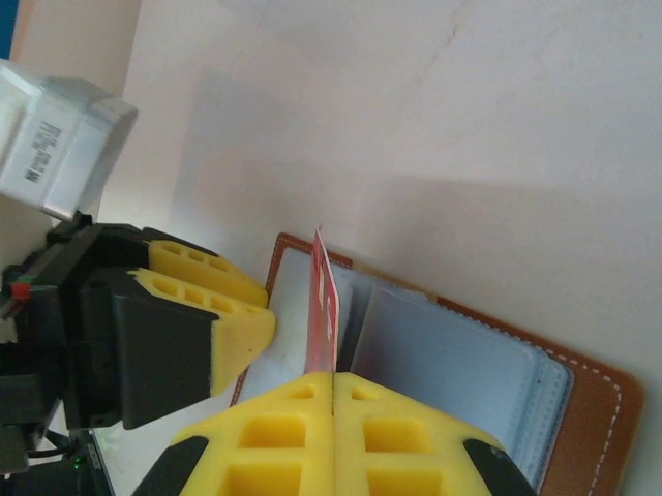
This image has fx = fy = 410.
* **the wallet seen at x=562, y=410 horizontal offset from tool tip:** Right by 5.5cm
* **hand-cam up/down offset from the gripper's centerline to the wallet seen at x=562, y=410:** Down by 0.7cm
